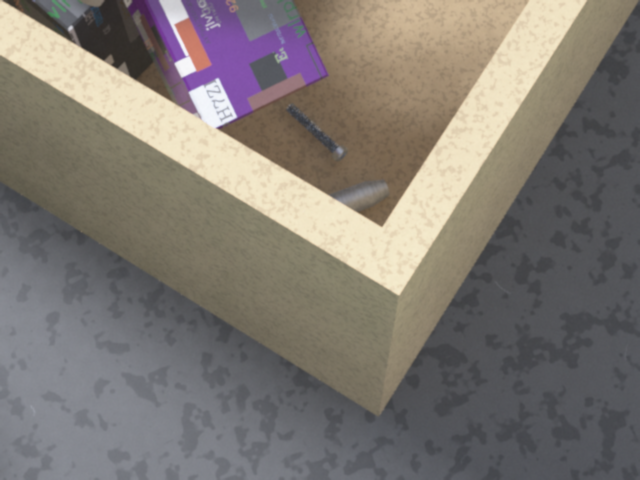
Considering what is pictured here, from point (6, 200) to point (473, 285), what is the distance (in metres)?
0.175

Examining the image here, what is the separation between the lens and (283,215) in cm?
34.9

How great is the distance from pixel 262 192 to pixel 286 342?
0.140 metres

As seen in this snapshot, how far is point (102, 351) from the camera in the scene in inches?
20.21

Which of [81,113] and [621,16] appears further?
[621,16]

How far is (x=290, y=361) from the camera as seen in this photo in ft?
1.676

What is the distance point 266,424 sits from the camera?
50.5 centimetres

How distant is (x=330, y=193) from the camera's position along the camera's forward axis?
52.6 centimetres

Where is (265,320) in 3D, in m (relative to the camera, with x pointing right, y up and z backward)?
(-0.018, -0.026, -0.470)

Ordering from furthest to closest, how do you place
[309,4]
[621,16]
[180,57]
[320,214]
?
1. [309,4]
2. [621,16]
3. [180,57]
4. [320,214]

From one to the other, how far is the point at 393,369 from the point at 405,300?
0.296ft

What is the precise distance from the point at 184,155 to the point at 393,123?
192 millimetres

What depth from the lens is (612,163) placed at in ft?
1.745

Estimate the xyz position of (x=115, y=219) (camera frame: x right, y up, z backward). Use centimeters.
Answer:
(-6.7, 0.7, -46.7)

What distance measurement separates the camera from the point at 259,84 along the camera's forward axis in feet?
1.431

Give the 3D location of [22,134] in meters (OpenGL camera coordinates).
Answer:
(-0.090, 0.032, -0.433)

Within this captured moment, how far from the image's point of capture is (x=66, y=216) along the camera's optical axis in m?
0.516

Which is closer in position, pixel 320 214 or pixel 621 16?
pixel 320 214

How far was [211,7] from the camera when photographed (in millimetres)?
432

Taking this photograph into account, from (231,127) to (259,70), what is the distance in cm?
10.0

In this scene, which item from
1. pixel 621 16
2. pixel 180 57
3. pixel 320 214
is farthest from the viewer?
pixel 621 16

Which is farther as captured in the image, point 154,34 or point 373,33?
point 373,33

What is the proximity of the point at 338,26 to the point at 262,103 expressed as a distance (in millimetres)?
119
